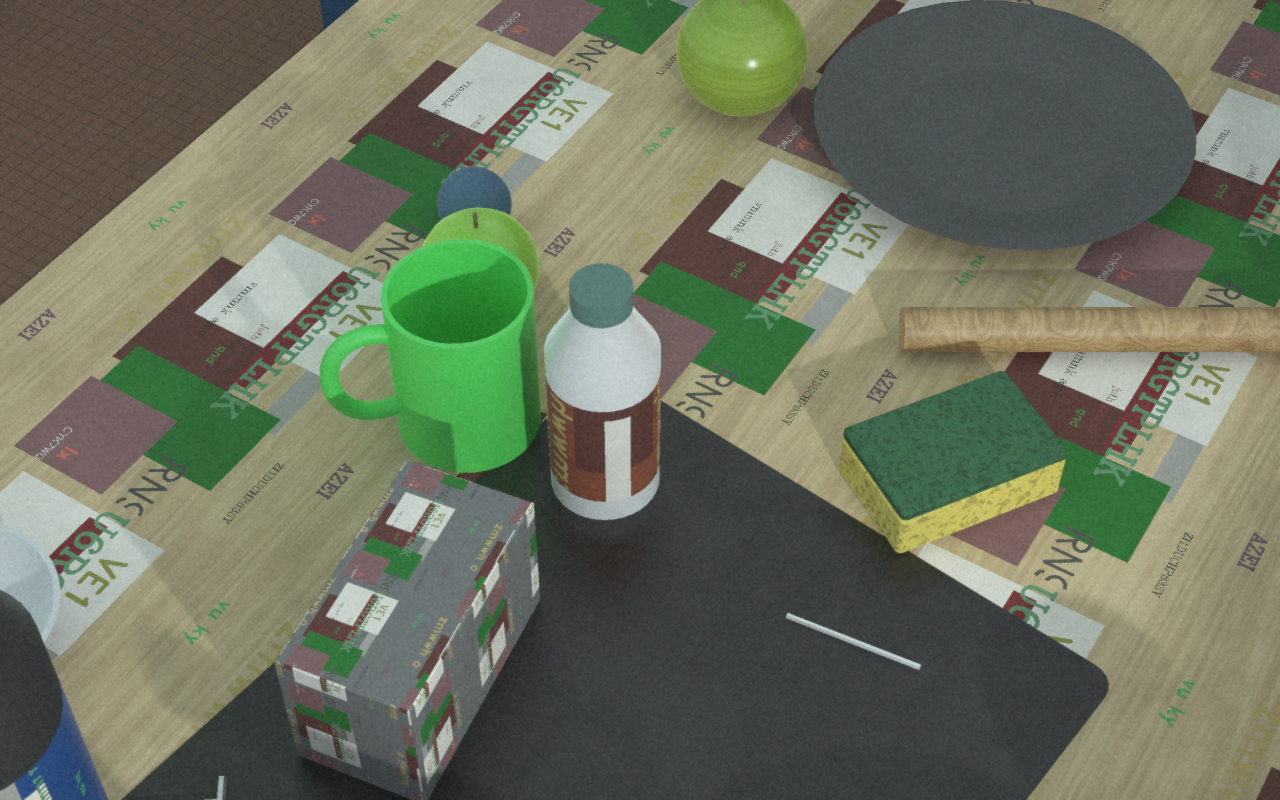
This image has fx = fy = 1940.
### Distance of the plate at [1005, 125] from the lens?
1190 mm.

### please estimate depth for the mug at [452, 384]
962 mm.

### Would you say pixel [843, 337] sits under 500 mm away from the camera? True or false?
False.

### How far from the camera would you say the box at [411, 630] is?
854 mm.

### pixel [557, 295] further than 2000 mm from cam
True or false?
False.

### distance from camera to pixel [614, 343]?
913 mm.

